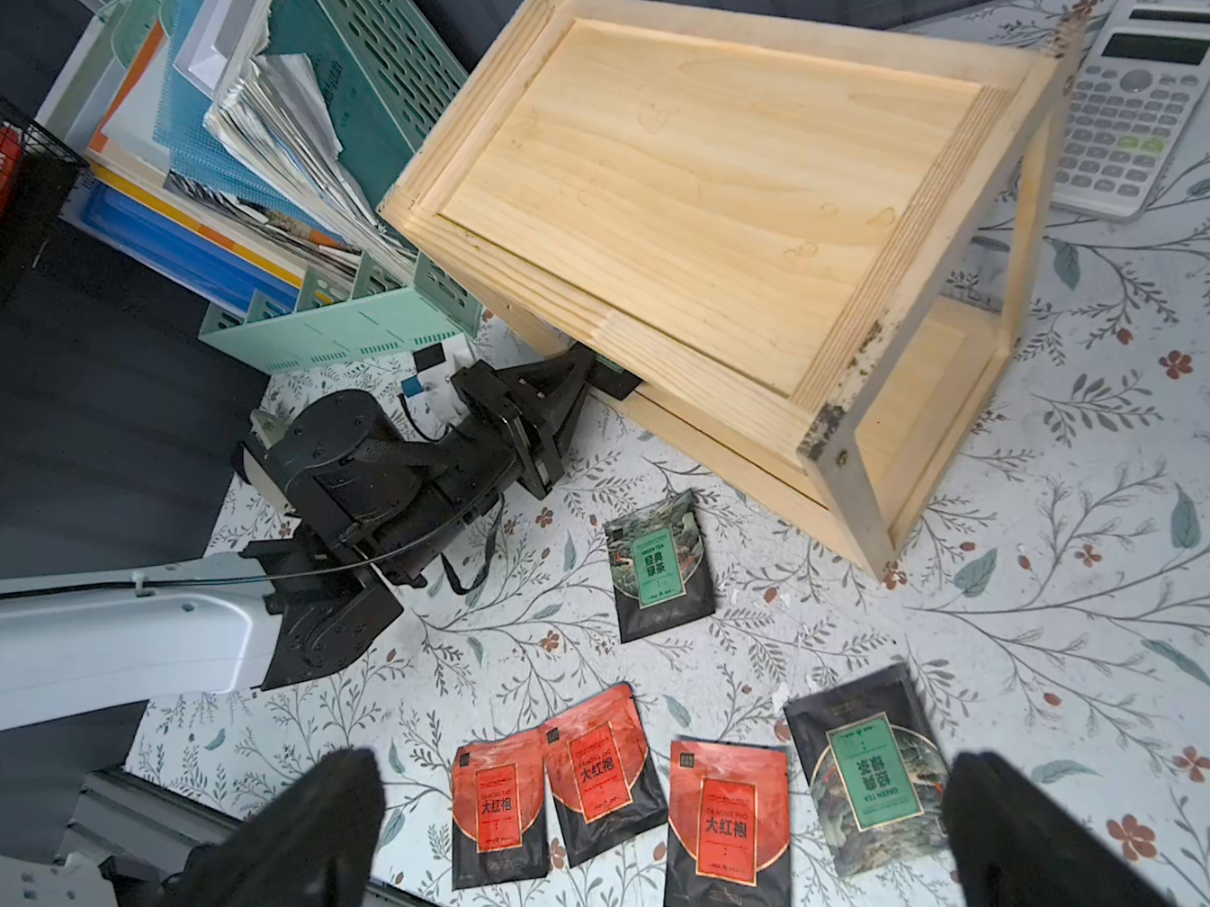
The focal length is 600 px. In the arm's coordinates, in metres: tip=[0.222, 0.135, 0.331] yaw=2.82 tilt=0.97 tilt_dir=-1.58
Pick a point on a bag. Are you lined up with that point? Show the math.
Bag: pixel (727, 866)
Spot straight below the gripper: (885, 753)
Error right in the image ≈ -0.101 m
Error up in the image ≈ -0.060 m
Image right, in the arm's axes = (cos(yaw), sin(yaw)) = (cos(2.82), sin(2.82)) = (-0.949, 0.316)
Image up, in the arm's axes = (-sin(yaw), cos(yaw)) = (-0.316, -0.949)
Move = error right × image right + error up × image up = -0.101 × (-0.949, 0.316) + (-0.060) × (-0.316, -0.949) = (0.115, 0.025) m
Target = tip + move = (0.222, 0.135) + (0.115, 0.025) = (0.337, 0.160) m
Distance to move = √(0.115² + 0.025²) = 0.118 m
Lined up (within 0.02 m)? 0.118 ≥ 0.02, so no
